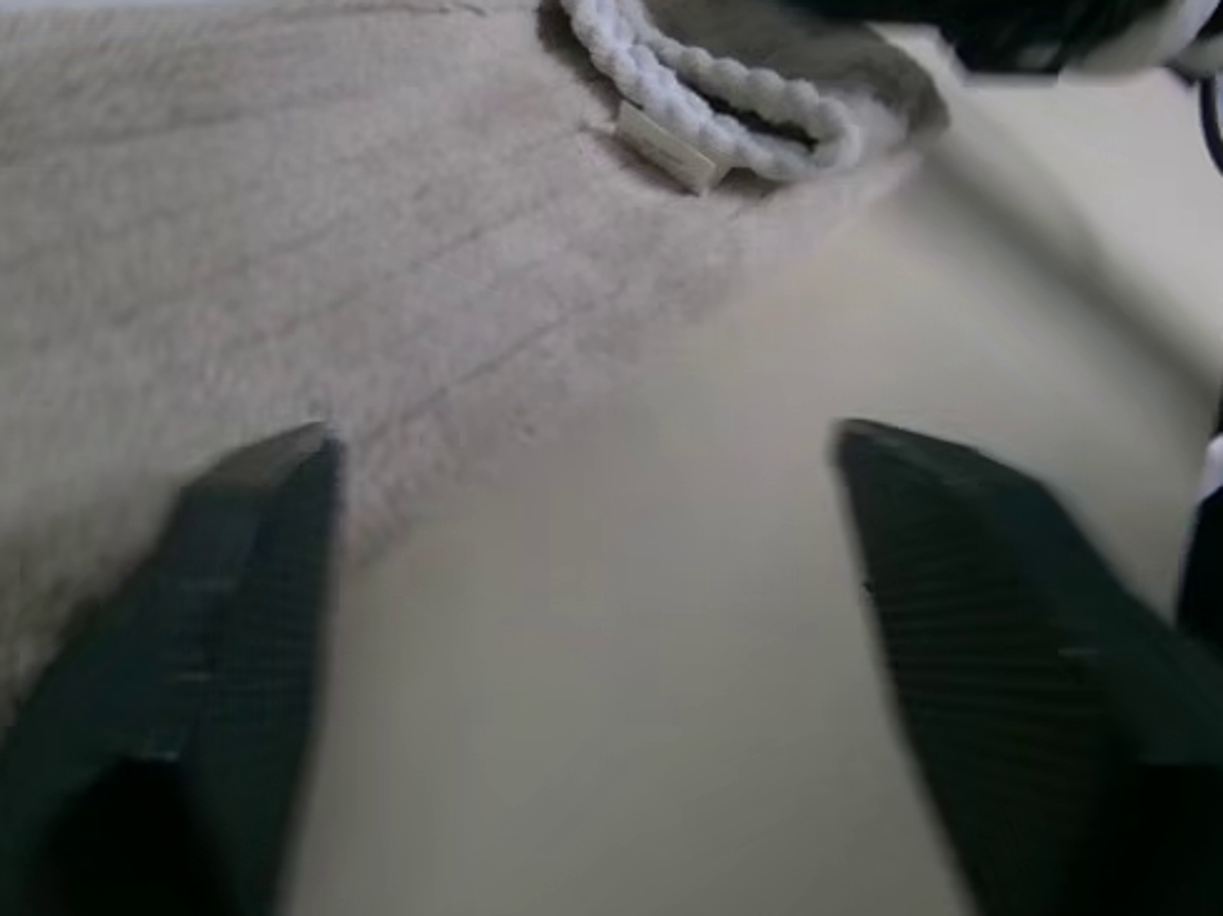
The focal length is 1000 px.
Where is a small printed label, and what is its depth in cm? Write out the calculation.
Position in the image: (640, 131)
Edge pixels: (618, 116), (714, 183)
Span in pixels = √((714 − 618)² + (183 − 116)²) = 117 px
True span ≈ 2.4 cm
Distance from the camera = focal length × true span / span in pixels = 1000 × 2.4 / 117 = 20.5 cm
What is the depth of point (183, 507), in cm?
7.7
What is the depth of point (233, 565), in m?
0.069
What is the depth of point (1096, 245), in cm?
34.3
